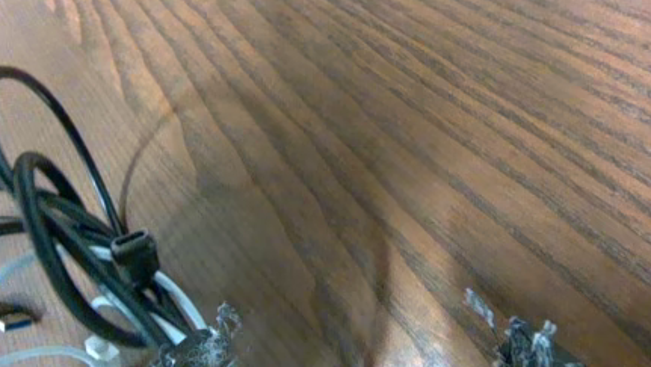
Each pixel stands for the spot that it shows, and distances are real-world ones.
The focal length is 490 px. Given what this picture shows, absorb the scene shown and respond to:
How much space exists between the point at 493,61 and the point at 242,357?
128mm

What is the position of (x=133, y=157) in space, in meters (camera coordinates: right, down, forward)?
(-0.091, -0.012, 0.239)

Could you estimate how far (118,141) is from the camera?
0.250m

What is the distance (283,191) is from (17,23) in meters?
0.310

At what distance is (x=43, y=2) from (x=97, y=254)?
0.993ft

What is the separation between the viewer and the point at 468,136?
0.493 ft

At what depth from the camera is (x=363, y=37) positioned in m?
0.188

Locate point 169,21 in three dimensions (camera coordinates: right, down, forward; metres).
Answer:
(-0.081, -0.085, 0.263)

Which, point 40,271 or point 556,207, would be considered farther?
point 40,271

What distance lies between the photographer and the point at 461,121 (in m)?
0.153

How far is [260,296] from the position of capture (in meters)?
0.171

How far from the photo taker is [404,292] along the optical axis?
0.472 feet

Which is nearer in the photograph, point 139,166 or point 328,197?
point 328,197

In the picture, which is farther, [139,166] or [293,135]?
[139,166]

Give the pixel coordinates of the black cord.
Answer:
(50, 231)

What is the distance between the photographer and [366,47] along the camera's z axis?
185mm

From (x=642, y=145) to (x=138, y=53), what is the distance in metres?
0.241

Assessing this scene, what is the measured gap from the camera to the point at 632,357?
0.109 meters
